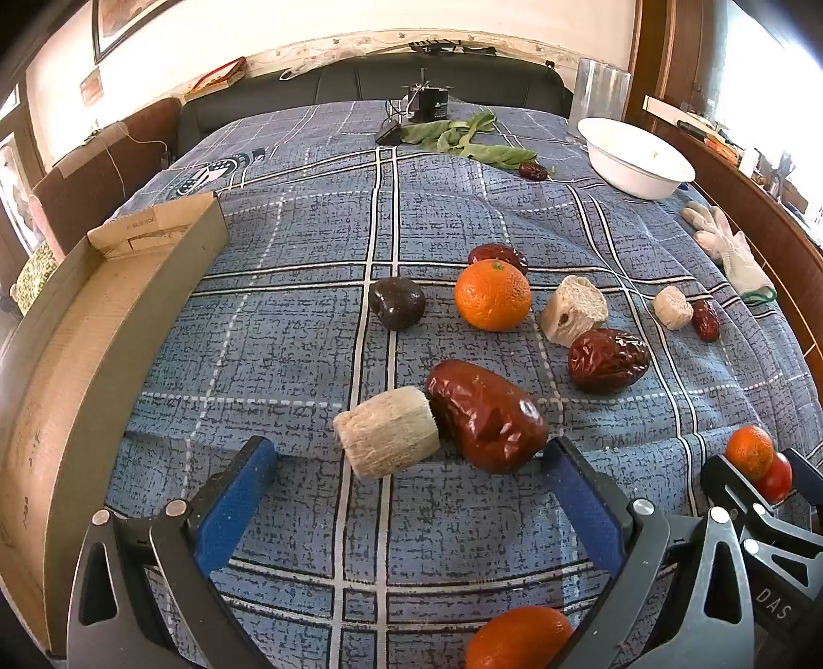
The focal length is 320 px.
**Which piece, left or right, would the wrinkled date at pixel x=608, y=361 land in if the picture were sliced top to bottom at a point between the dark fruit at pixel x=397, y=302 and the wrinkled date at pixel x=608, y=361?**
right

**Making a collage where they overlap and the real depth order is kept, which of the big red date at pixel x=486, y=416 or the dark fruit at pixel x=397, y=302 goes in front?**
the big red date

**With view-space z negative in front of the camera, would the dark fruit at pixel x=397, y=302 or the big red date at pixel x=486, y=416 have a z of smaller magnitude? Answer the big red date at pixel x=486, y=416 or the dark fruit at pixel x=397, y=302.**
the big red date

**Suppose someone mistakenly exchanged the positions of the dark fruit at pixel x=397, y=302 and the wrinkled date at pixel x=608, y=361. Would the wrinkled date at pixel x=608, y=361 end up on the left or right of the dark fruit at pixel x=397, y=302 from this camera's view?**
left

